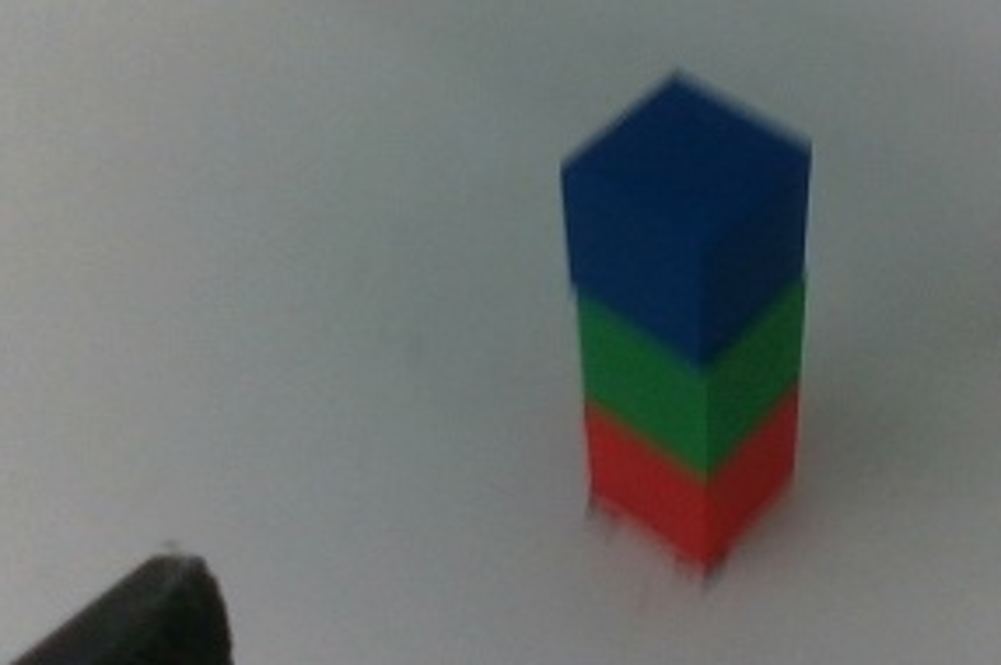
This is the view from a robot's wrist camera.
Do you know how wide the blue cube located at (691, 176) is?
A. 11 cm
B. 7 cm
B

